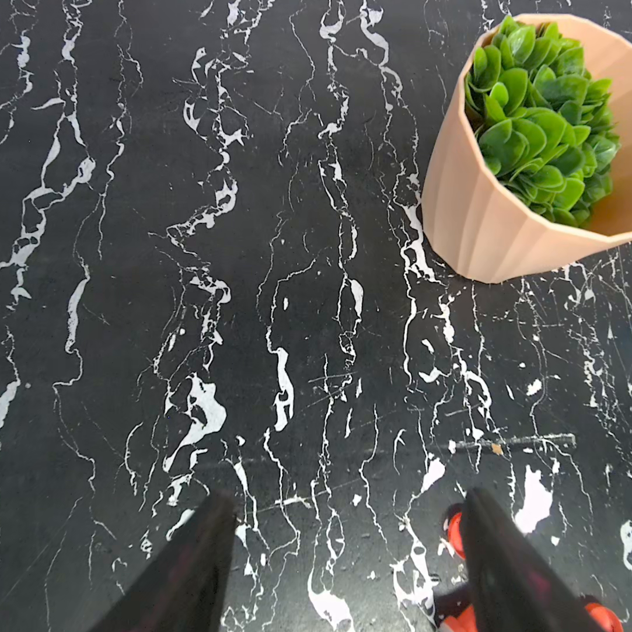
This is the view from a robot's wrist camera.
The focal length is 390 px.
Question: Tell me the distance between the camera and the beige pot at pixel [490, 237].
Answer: 22.4 cm

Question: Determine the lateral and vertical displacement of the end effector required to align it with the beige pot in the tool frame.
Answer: Right 7.9 cm, then up 1.1 cm

